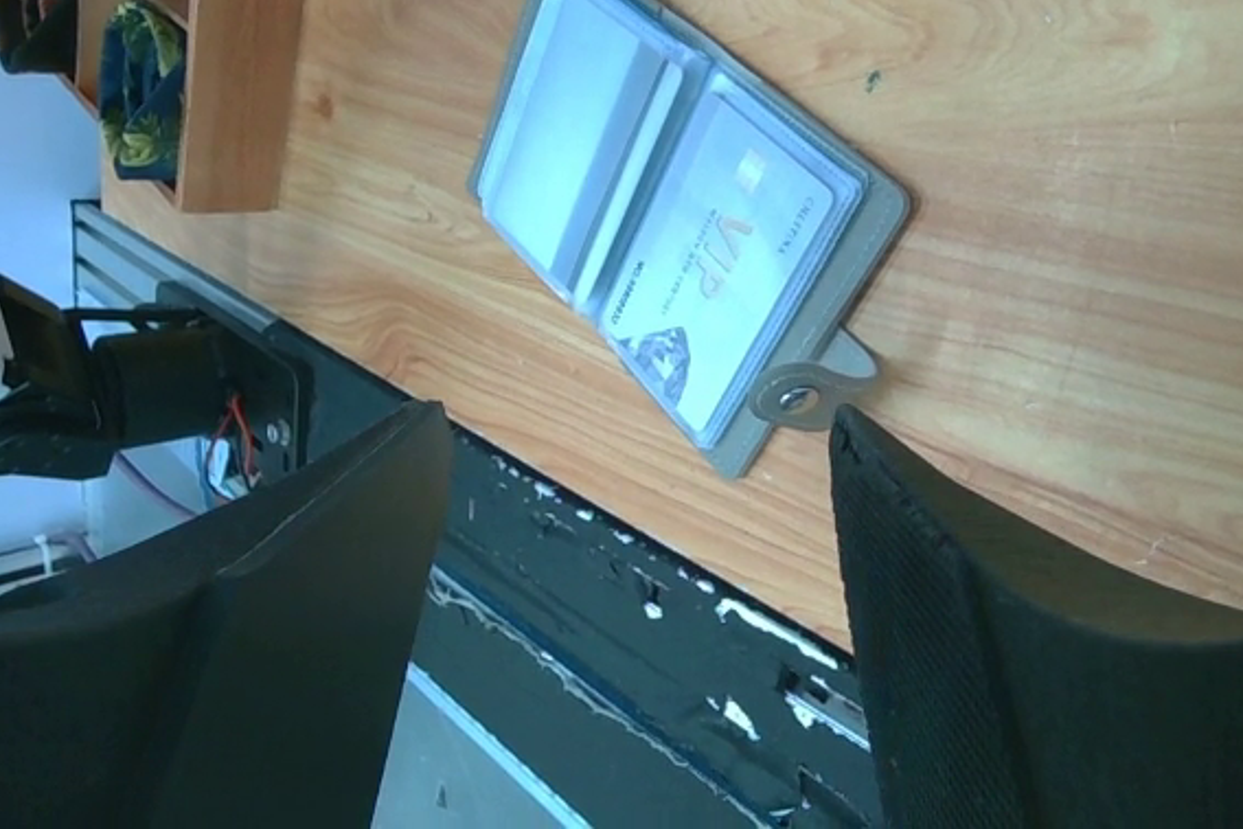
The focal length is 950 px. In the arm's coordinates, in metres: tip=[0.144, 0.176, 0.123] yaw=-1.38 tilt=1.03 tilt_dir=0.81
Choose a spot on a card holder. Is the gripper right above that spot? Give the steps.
Card holder: pixel (678, 198)
Spot straight below the gripper: (967, 348)
Gap right in the picture ≈ -0.087 m
Gap up in the picture ≈ 0.037 m
Picture right, in the arm's axes = (cos(yaw), sin(yaw)) = (cos(-1.38), sin(-1.38)) = (0.190, -0.982)
Picture up, in the arm's axes = (-sin(yaw), cos(yaw)) = (0.982, 0.190)
Move = gap right × picture right + gap up × picture up = -0.087 × (0.190, -0.982) + 0.037 × (0.982, 0.190) = (0.020, 0.092) m
New position = tip + move = (0.144, 0.176) + (0.020, 0.092) = (0.164, 0.268) m
Distance to move = √(0.020² + 0.092²) = 0.094 m
Lined up (within 0.02 m)? 0.094 ≥ 0.02, so no
